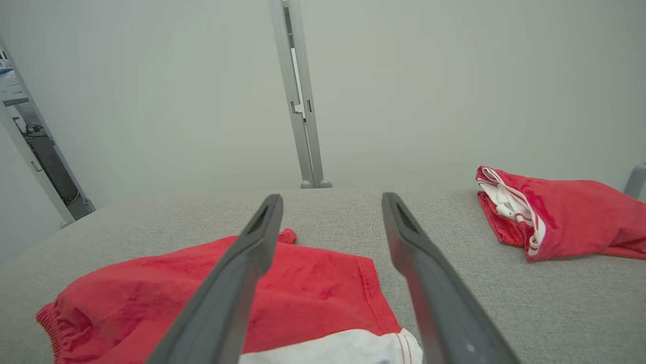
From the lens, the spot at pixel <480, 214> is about 35 cm away.
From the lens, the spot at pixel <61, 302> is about 21 cm away.
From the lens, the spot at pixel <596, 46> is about 56 cm away.
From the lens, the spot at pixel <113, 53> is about 76 cm away.
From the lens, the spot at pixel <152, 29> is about 72 cm away.
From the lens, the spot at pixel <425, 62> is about 64 cm away.
